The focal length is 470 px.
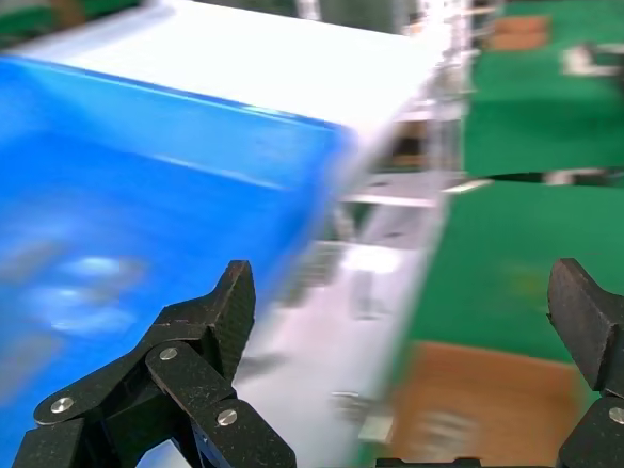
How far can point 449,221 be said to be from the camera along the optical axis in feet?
2.66

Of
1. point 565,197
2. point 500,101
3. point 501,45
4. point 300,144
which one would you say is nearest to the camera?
point 300,144

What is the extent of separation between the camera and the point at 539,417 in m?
0.49

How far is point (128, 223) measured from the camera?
0.41 meters

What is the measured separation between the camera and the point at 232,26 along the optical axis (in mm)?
868

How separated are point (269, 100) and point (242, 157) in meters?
0.22

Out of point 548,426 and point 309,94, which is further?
point 309,94

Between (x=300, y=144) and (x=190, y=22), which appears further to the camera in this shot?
(x=190, y=22)

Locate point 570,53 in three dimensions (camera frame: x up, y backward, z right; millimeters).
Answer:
(565, -1368, 806)

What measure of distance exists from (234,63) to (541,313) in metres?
0.58

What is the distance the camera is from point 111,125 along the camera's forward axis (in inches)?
18.58

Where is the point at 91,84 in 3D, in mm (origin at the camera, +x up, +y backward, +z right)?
(135, -449, -198)

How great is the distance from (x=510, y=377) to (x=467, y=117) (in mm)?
976

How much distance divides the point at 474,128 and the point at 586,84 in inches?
12.49

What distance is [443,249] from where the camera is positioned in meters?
0.75

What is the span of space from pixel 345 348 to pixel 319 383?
76 mm

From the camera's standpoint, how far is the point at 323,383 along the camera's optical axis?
2.412ft

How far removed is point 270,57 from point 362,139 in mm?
299

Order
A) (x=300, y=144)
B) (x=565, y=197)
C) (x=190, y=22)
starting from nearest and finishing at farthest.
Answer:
(x=300, y=144)
(x=565, y=197)
(x=190, y=22)

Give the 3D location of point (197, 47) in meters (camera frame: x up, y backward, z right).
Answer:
(0.309, -0.800, -0.185)

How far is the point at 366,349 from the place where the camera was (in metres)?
0.77

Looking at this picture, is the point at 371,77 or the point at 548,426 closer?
the point at 548,426

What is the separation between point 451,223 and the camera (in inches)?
31.44
